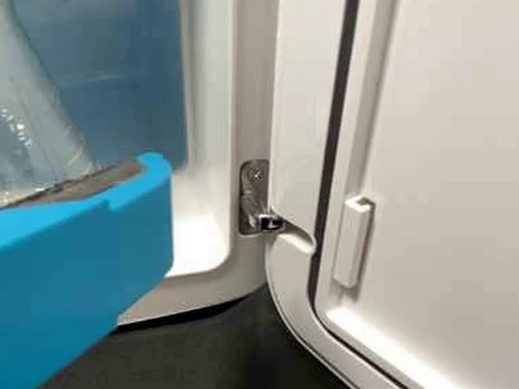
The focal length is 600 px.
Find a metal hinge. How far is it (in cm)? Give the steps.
Position in the image: (255, 215)
Edge pixels: (262, 159), (262, 231)
Size in pixels = 231 - 159 = 72 px
Actual size ≈ 2.8 cm
Depth = focal length × actual size / size in pixels = 600 × 2.8 / 72 = 23.3 cm
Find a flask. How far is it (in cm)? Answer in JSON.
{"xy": [0, 136], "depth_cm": 23.0}
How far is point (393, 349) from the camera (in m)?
0.21
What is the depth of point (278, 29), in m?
0.19
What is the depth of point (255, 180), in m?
0.24
